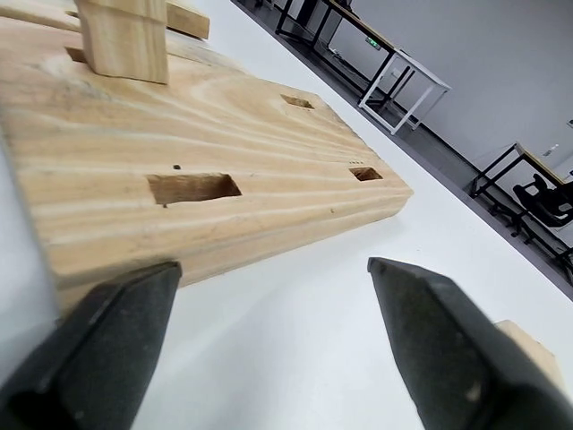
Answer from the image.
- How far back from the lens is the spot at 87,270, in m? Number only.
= 0.077
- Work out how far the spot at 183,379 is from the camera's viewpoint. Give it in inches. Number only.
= 3.9
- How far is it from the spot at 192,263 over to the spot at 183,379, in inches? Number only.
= 1.6
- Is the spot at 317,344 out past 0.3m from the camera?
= No
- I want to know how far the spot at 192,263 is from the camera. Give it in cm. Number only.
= 10.6
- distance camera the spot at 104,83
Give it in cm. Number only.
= 12.4
